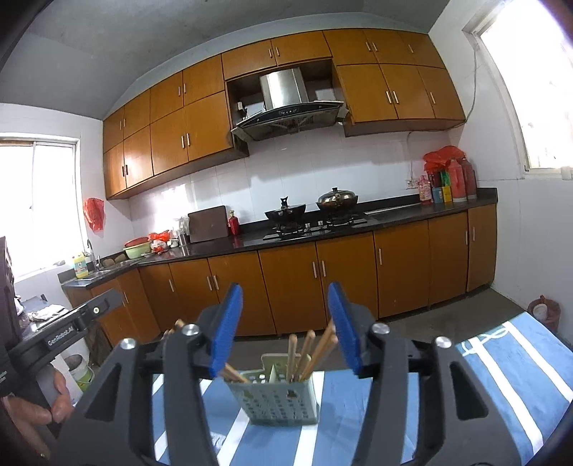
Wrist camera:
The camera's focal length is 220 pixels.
In three-dimensional space, how far apart are the spot at pixel <240, 47> and the spot at pixel <122, 330> in cm? No need to be exact.
approx. 257 centimetres
I want to know how far the spot at pixel <154, 131> is from the spot at pixel <386, 319>. In cm, please. No need to be exact.
approx. 255 centimetres
Tell me how far it is between the spot at pixel <186, 144> and the spot at pixel <158, 323>. In cm, please. No need to be exact.
approx. 164 centimetres
